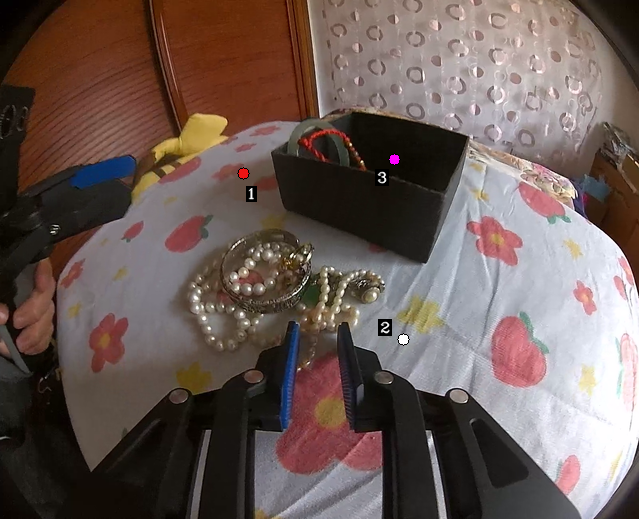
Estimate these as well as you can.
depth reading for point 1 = 0.273m
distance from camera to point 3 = 0.230m
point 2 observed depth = 0.125m
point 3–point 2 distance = 0.188m
